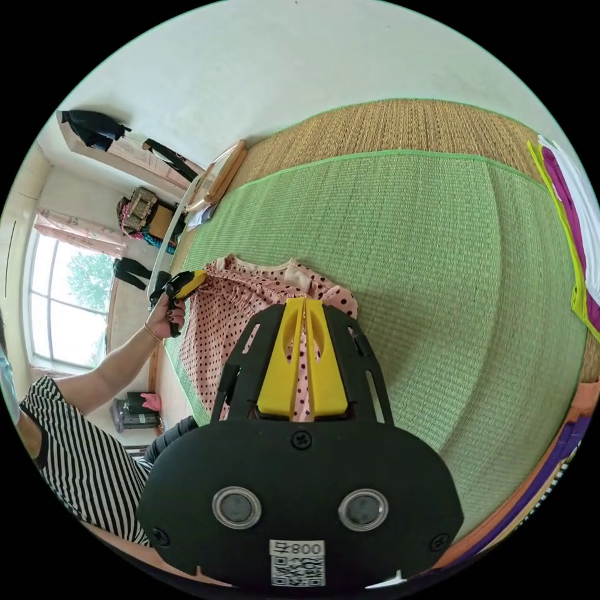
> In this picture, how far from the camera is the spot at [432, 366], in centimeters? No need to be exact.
16 centimeters
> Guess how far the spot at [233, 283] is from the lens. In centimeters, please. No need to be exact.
39 centimeters
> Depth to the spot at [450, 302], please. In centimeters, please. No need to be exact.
16 centimeters
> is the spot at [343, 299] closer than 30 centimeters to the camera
yes
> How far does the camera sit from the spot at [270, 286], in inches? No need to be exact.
12 inches
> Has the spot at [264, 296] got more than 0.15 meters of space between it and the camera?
yes
